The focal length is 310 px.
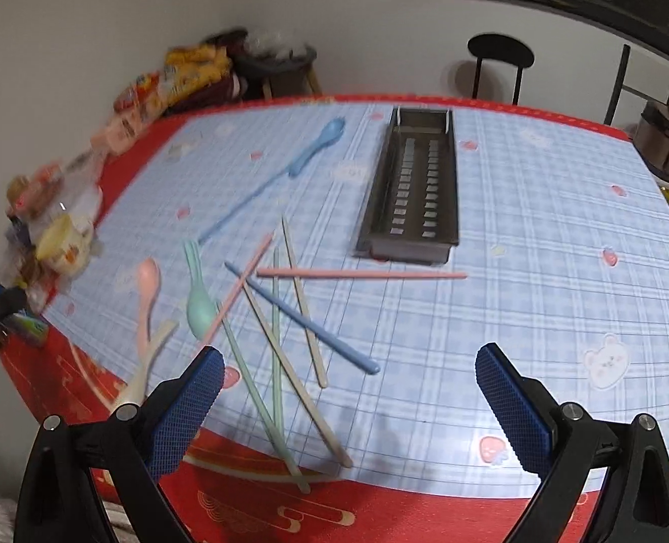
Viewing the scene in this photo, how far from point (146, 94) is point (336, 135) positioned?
0.688m

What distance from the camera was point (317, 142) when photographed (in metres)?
0.464

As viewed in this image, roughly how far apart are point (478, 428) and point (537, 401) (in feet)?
0.619

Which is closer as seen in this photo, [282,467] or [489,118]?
[282,467]

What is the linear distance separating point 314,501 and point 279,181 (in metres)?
0.411

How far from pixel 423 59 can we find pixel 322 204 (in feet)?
3.517

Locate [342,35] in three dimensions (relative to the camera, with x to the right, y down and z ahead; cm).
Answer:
(2.2, -97.7, 101.5)

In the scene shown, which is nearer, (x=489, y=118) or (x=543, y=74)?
(x=489, y=118)

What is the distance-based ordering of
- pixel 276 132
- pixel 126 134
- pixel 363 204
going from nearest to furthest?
pixel 363 204, pixel 276 132, pixel 126 134

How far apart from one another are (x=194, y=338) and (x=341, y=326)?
16.7cm

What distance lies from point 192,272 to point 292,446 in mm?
245

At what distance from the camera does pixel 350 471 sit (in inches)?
8.65

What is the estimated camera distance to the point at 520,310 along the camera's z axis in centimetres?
26.8

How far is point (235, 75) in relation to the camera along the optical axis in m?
0.904

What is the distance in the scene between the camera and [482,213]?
345 millimetres

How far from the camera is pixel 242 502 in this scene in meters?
0.213

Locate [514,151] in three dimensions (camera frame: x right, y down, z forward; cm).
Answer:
(28.2, -18.7, 40.3)

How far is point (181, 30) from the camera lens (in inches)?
33.45

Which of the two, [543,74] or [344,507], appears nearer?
[344,507]

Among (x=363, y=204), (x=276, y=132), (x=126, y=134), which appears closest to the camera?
(x=363, y=204)

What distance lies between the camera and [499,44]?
0.736 m

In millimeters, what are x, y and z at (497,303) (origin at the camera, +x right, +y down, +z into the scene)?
(162, 33, 279)

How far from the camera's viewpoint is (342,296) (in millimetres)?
318
